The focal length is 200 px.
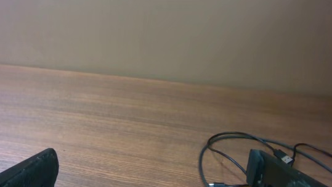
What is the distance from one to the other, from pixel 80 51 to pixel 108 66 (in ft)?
0.333

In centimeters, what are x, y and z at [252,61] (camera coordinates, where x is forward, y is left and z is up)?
(60.0, -25.5, 9.7)

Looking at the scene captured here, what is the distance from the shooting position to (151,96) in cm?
54.8

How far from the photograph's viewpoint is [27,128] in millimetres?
390

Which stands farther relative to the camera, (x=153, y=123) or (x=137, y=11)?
(x=137, y=11)

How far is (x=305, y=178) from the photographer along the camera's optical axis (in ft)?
0.229

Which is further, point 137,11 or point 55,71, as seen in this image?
point 55,71

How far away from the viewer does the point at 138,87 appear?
1.934 feet

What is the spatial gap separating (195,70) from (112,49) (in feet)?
0.889

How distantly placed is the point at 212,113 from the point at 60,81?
45.2cm

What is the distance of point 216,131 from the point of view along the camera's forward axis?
0.432 meters

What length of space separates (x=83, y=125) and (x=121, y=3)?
35.7cm

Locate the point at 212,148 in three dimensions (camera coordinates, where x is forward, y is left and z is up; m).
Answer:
(0.380, -0.086, -0.103)

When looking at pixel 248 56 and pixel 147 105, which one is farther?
pixel 248 56

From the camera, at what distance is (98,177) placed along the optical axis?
30.4 centimetres

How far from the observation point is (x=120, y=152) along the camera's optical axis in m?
0.354

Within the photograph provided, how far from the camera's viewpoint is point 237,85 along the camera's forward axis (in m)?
0.641

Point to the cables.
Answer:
(227, 156)
